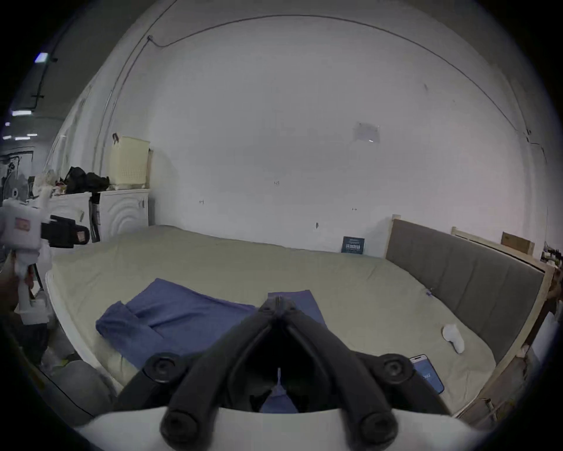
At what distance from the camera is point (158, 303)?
408 mm

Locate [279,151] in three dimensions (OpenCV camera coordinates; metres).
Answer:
(-0.017, -0.568, 1.192)

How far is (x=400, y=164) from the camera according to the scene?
1.081 m

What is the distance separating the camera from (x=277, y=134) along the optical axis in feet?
3.841

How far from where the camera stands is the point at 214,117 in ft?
3.940

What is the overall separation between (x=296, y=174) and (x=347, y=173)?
39.3 centimetres

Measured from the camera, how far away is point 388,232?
3.811ft

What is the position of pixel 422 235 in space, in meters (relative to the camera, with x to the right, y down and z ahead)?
(0.776, 0.055, 0.702)

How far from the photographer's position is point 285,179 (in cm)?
122.1

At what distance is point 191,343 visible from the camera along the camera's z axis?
304 mm

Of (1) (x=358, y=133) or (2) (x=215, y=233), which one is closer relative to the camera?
(1) (x=358, y=133)

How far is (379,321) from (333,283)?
0.967ft

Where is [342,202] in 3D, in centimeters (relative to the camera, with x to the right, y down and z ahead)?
(45.6, -17.7, 119.7)

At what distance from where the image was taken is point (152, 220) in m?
1.443

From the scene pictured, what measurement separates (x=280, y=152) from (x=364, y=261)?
0.986m

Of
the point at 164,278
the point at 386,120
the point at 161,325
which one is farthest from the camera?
the point at 386,120

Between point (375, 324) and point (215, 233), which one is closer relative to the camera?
point (375, 324)

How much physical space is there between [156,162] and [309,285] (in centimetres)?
180.8

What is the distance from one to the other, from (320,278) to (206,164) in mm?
1251

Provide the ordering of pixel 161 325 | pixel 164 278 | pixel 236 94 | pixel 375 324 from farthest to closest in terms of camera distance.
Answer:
pixel 236 94 > pixel 164 278 > pixel 375 324 > pixel 161 325

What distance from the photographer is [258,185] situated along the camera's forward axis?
1.251 m

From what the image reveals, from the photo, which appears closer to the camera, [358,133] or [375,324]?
[375,324]

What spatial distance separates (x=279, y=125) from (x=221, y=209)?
0.819 m
